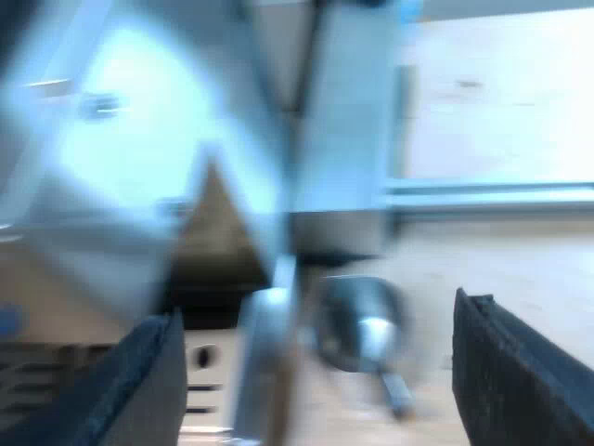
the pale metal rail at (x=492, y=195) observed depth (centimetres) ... 48
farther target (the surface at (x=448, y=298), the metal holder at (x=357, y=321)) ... surface at (x=448, y=298)
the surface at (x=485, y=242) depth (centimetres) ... 49
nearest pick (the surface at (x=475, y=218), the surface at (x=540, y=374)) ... surface at (x=540, y=374)
